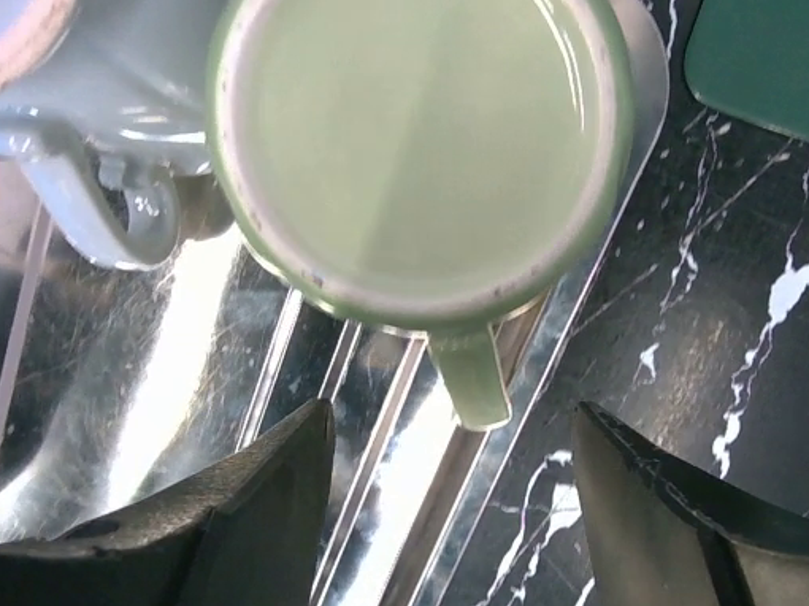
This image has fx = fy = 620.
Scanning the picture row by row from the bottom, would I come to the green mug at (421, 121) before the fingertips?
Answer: No.
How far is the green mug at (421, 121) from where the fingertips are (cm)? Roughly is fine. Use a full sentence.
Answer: The distance separating the green mug at (421, 121) from the fingertips is 7 centimeters.
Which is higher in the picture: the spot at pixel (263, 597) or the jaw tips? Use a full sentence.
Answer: The jaw tips are higher in the picture.
